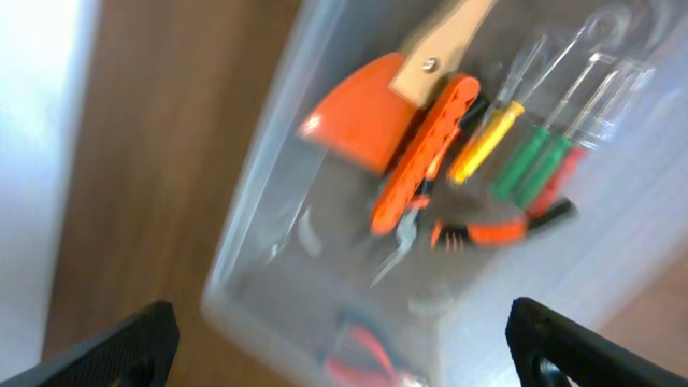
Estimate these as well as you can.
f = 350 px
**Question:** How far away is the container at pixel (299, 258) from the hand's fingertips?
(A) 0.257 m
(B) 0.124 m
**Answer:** (A) 0.257 m

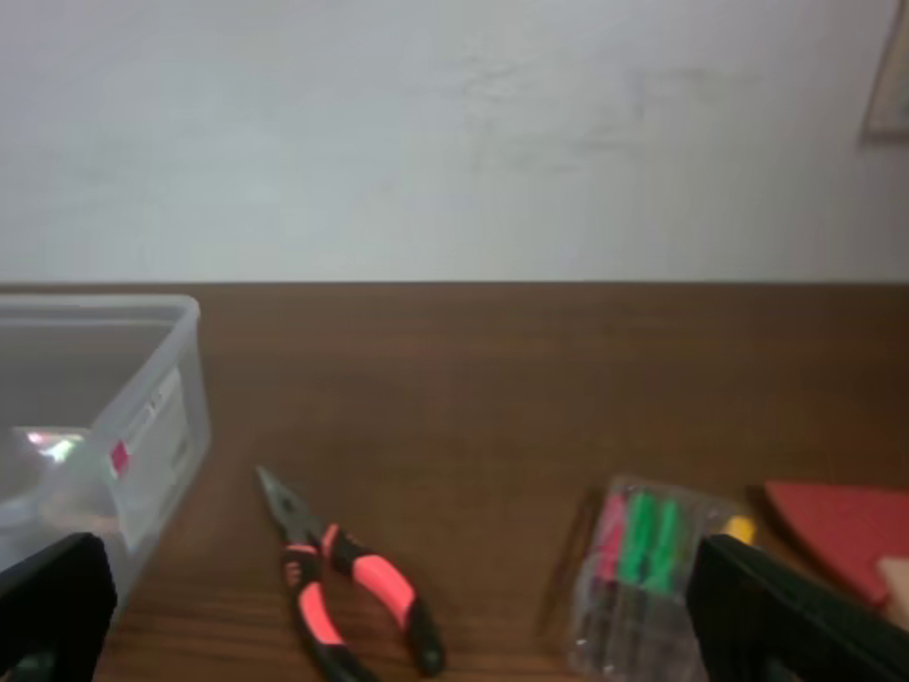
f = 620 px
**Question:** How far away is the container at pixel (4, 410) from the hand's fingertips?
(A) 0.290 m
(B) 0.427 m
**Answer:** (B) 0.427 m

